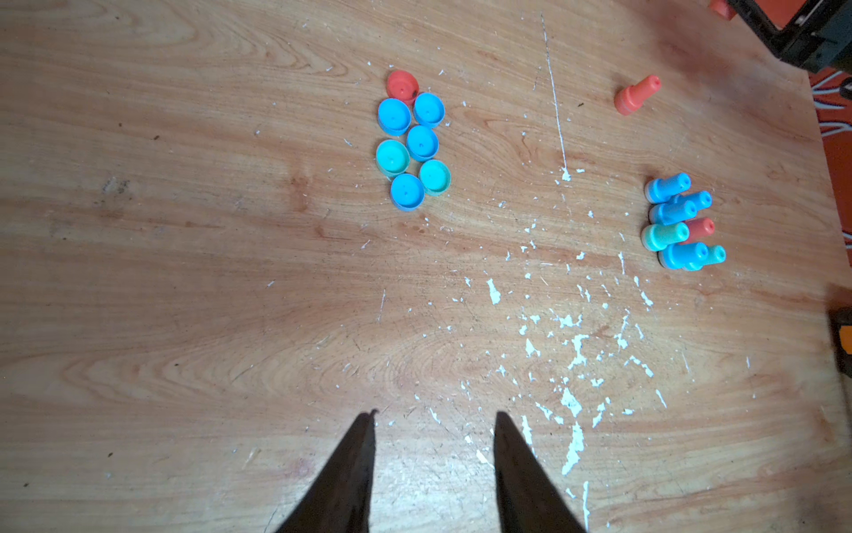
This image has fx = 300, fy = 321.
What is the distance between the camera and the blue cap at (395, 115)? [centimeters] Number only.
24.3
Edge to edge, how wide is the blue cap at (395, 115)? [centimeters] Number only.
2.7
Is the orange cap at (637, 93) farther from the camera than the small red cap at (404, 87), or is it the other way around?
orange cap
